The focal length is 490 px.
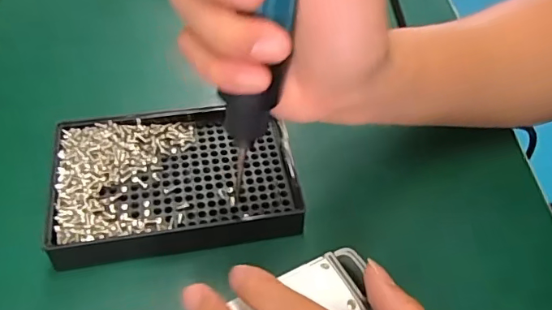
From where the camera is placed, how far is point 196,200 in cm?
28.0

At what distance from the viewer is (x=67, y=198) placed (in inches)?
10.51

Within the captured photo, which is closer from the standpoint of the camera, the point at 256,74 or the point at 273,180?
the point at 256,74

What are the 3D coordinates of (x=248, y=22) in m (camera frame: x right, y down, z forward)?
(-0.010, -0.051, 0.186)

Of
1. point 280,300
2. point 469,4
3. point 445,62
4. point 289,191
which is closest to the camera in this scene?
point 280,300

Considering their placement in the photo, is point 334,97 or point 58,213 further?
point 58,213

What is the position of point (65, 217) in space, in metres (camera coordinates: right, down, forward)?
(-0.113, 0.033, 0.260)

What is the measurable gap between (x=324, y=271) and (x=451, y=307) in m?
0.08

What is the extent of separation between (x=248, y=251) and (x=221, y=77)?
0.12m

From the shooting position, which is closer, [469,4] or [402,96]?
[402,96]

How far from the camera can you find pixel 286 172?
0.29 meters

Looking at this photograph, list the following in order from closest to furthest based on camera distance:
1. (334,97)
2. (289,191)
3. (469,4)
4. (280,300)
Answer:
(280,300), (334,97), (289,191), (469,4)

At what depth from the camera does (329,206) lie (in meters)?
0.31

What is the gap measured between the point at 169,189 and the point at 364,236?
123mm

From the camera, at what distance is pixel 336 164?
0.33 meters

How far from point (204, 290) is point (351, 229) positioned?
0.12 metres

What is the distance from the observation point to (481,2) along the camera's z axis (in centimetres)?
217.7

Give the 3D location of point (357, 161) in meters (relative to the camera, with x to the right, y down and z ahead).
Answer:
(0.055, 0.005, 0.330)

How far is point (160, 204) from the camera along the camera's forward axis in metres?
0.28

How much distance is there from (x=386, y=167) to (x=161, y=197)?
0.492ft

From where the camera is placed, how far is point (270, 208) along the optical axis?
0.28 metres

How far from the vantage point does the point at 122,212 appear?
10.67 inches

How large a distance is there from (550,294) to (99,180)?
0.26 m
